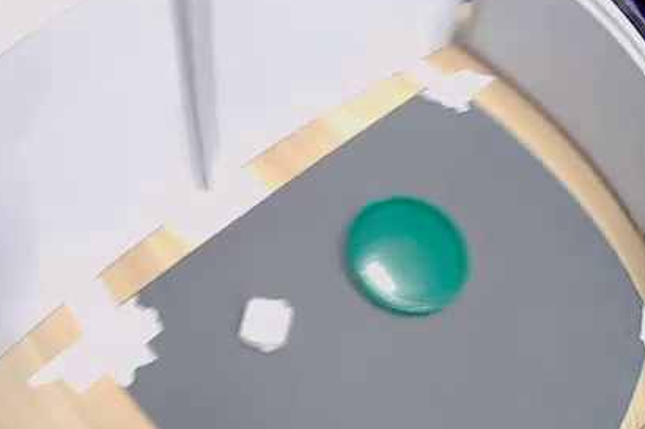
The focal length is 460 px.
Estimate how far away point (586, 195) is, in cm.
32.2
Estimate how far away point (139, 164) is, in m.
0.231
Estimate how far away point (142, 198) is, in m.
0.255
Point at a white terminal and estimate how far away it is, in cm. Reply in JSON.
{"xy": [266, 322], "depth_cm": 25.1}
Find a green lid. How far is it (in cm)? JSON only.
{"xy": [408, 256], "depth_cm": 28.1}
